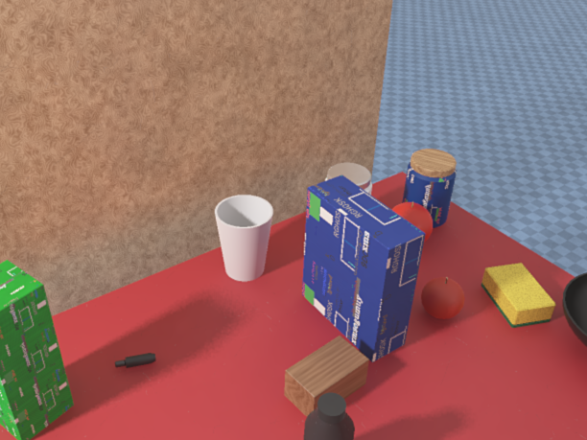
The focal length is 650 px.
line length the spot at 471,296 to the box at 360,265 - 26.2 centimetres
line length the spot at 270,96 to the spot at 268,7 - 15.6 centimetres
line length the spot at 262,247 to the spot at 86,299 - 33.3 centimetres
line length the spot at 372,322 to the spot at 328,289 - 9.4 centimetres
